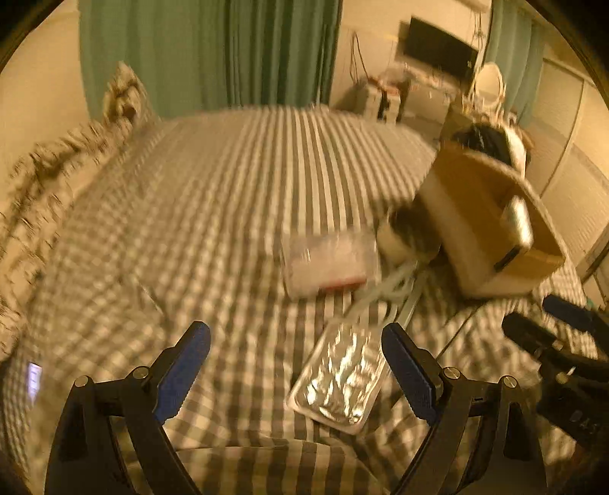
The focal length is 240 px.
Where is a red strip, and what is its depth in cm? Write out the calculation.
Location: (344, 285)
Opposite edges: (320, 287), (365, 282)
Size in pixels = √((365 − 320)² + (287 − 282)²) = 45 px
Real size ≈ 4.5 cm
Distance = focal length × real size / size in pixels = 240 × 4.5 / 45 = 24.0 cm
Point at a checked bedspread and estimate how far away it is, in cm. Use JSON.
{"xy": [213, 198], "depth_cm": 29.7}
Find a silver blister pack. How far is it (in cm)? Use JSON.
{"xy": [339, 381], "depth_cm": 18.2}
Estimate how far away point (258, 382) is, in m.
0.18
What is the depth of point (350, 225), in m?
0.29
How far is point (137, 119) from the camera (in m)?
0.34
